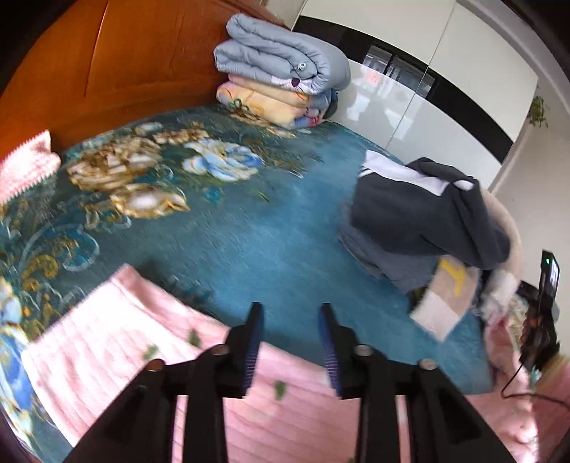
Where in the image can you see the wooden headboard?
(107,71)

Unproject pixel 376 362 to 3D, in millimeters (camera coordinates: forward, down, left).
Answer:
(68, 41, -32)

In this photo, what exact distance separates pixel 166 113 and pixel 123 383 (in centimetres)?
76.2

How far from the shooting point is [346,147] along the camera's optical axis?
0.88 metres

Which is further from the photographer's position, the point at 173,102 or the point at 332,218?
the point at 173,102

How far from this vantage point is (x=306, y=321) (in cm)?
22.6

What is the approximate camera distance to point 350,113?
141.4cm

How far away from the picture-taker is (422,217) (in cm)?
24.4

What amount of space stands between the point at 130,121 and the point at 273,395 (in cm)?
73.6

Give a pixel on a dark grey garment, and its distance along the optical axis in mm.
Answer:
(428,214), 243 mm

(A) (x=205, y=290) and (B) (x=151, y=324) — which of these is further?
(A) (x=205, y=290)

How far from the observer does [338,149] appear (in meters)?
0.81

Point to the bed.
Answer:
[249, 249]

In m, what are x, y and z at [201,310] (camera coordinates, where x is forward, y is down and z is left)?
(0.193, 0.058, 0.083)

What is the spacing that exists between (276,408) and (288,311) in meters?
0.11

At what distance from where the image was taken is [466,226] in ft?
0.73

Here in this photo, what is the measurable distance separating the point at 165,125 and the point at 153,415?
2.164 ft

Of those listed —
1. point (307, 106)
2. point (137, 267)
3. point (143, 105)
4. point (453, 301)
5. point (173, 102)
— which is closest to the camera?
point (137, 267)

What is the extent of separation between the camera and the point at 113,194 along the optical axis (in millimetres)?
251

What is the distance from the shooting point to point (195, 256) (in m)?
0.24

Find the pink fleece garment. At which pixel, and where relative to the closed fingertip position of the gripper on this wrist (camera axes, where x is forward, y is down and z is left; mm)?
[118, 349], offset (-7, 45, 136)
